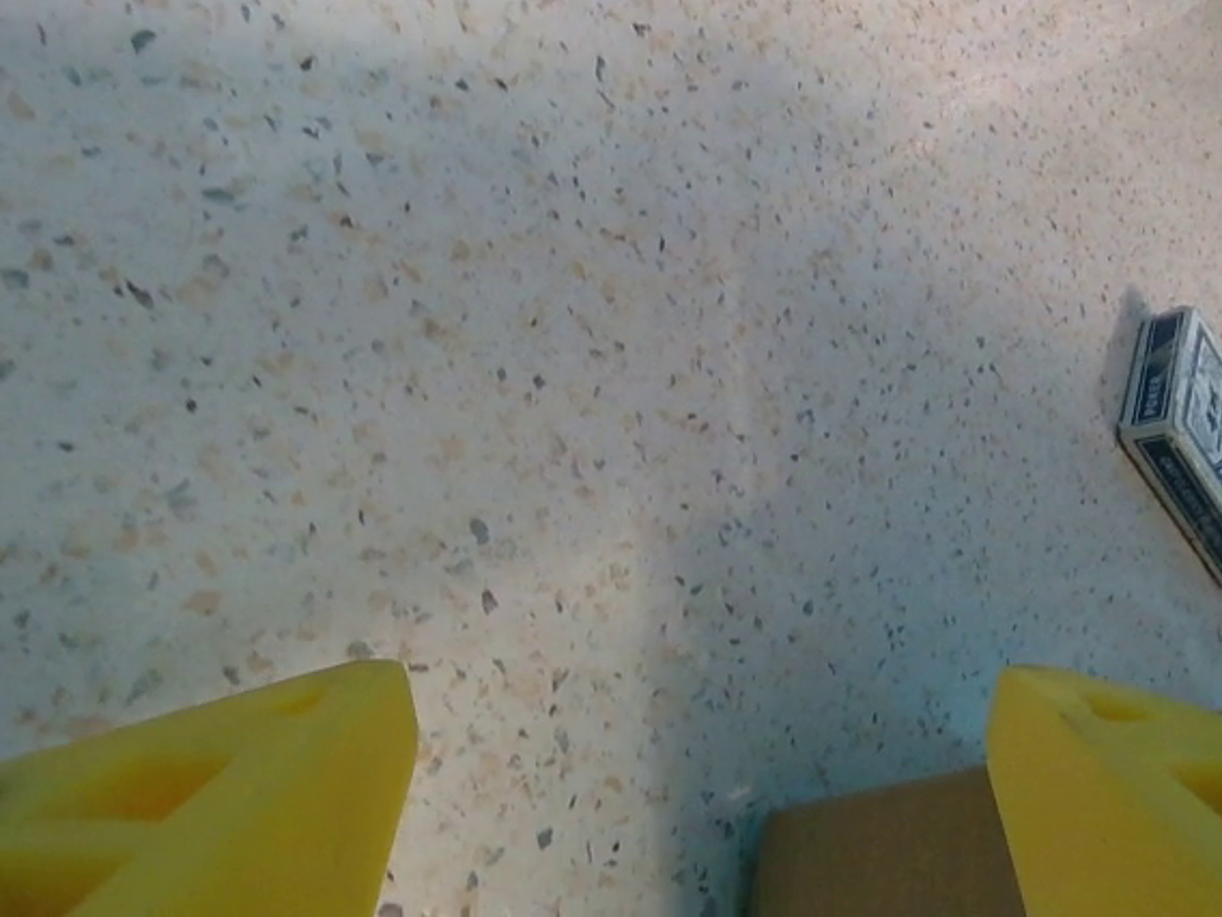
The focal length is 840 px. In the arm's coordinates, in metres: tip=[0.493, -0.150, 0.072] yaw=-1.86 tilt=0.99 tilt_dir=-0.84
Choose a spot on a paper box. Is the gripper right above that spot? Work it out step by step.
Paper box: at (861, 853)
Spot straight below the gripper: (480, 696)
Gap right in the picture ≈ 0.057 m
Gap up in the picture ≈ -0.025 m
Picture right, in the arm's axes = (cos(yaw), sin(yaw)) = (cos(-1.86), sin(-1.86)) = (-0.285, -0.958)
Picture up, in the arm's axes = (-sin(yaw), cos(yaw)) = (0.958, -0.285)
Move = gap right × picture right + gap up × picture up = 0.057 × (-0.285, -0.958) + (-0.025) × (0.958, -0.285) = (-0.040, -0.047) m
New position = tip + move = (0.493, -0.150) + (-0.040, -0.047) = (0.453, -0.197) m
Distance to move = √((-0.040)² + (-0.047)²) = 0.062 m
Lined up (within 0.02 m)? 0.062 ≥ 0.02, so no
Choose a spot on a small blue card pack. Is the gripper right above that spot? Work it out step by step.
Small blue card pack: at (1205, 448)
Spot straight below the gripper: (480, 696)
Gap right in the picture ≈ 0.256 m
Gap up in the picture ≈ 0.082 m
Picture right, in the arm's axes = (cos(yaw), sin(yaw)) = (cos(-1.86), sin(-1.86)) = (-0.285, -0.958)
Picture up, in the arm's axes = (-sin(yaw), cos(yaw)) = (0.958, -0.285)
Move = gap right × picture right + gap up × picture up = 0.256 × (-0.285, -0.958) + 0.082 × (0.958, -0.285) = (0.006, -0.269) m
New position = tip + move = (0.493, -0.150) + (0.006, -0.269) = (0.499, -0.419) m
Distance to move = √(0.006² + (-0.269)²) = 0.269 m
Lined up (within 0.02 m)? 0.269 ≥ 0.02, so no
